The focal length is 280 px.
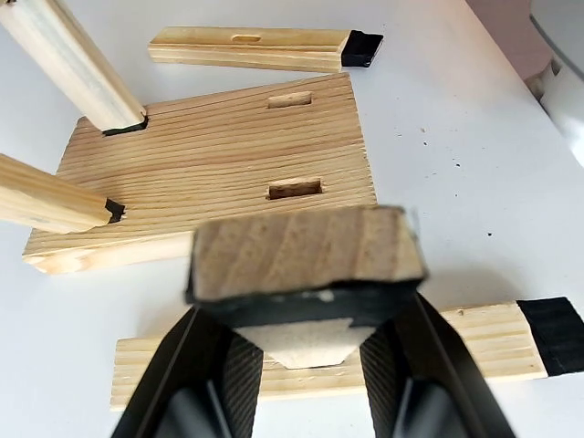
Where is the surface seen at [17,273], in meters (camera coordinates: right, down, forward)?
(-0.190, 0.024, 0.184)

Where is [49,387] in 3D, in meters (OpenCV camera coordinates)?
(-0.139, 0.083, 0.151)

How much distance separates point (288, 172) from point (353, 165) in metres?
0.041

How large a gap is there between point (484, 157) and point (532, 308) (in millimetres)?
107

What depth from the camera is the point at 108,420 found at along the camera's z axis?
0.461ft

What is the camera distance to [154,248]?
0.564ft

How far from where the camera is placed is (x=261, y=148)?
18.8 centimetres

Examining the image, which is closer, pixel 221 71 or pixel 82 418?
pixel 82 418

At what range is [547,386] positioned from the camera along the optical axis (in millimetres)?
128

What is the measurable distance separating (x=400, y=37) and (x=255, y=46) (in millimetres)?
137

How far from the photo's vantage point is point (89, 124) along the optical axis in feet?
0.723

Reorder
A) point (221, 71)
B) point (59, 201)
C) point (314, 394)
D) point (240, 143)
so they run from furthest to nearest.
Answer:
1. point (221, 71)
2. point (240, 143)
3. point (59, 201)
4. point (314, 394)

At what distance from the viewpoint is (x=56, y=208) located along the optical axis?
15.4 cm

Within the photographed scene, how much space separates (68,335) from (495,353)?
23.0 cm

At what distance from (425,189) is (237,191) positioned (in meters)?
0.124

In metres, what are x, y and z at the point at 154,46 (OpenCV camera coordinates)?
(-0.150, -0.193, 0.281)

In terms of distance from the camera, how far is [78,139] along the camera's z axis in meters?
0.214

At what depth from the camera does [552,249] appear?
0.521 feet

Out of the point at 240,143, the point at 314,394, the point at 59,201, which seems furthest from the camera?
the point at 240,143

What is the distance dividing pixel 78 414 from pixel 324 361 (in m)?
0.140

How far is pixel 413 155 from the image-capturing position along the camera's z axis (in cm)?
19.8

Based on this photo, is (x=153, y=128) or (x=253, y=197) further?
(x=153, y=128)
